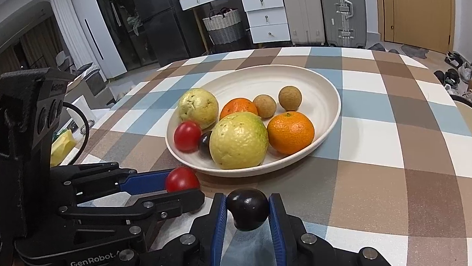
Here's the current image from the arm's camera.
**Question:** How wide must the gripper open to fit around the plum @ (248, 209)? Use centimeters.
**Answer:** 2.2

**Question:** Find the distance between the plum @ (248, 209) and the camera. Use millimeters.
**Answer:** 111

